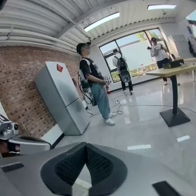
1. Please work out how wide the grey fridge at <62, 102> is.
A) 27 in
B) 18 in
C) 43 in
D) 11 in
A)
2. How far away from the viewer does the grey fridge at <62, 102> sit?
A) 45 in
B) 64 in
A)
